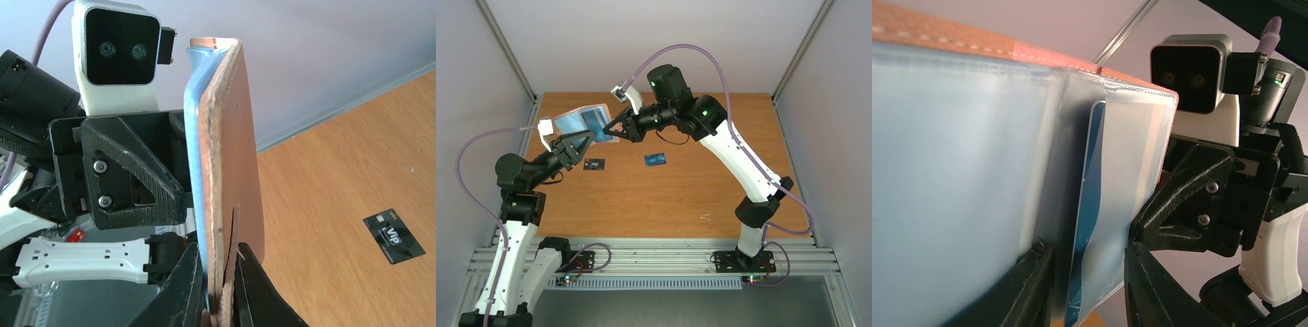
<question>To point the jaws dead-on at the pocketed card at (1085, 204), how much should they move horizontally and vertically in the gripper's own frame? Reply in plain English.</question>
<answer>1mm to the left and 25mm up.</answer>
<question>How far is the pocketed card at (1085, 204) from where the picture was taken? Reply in plain English.</question>
<answer>Around 82mm.</answer>
